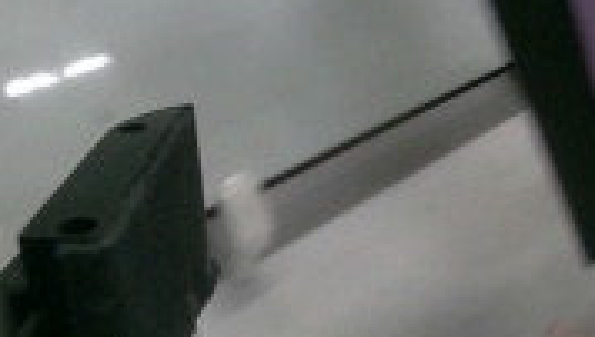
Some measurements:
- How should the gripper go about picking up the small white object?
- Close in slowly and grip it gently around its sides so it doesn't tip over.
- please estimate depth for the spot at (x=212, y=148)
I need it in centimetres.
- 19.8 cm.
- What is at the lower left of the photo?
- It is a black gripper finger with holes in its top.
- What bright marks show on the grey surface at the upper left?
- Shiny white light reflections
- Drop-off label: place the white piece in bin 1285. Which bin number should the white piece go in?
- Bin 1285
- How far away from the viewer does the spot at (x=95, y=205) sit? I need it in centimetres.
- 8.3 cm.
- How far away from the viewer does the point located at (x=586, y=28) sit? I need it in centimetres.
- 13.7 cm.
